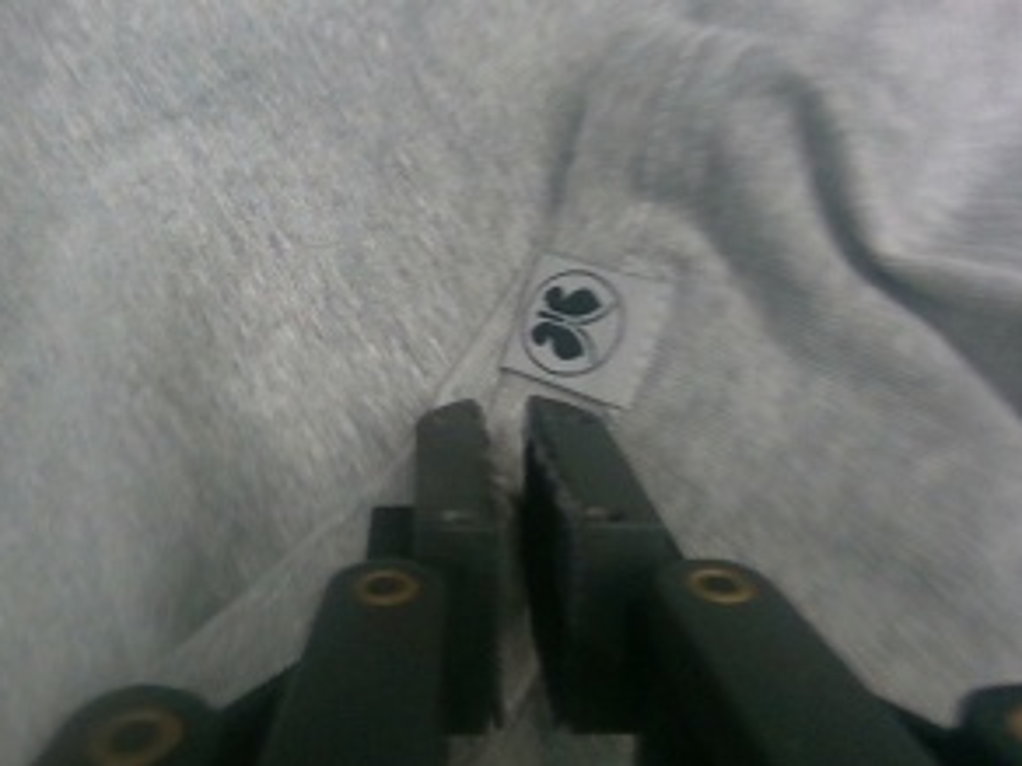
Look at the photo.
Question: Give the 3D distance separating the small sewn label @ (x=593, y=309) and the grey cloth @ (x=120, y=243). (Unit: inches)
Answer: 3.3

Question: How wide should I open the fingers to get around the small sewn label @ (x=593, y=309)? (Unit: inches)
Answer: 0.8

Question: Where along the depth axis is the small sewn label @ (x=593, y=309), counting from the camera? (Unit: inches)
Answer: 4.8

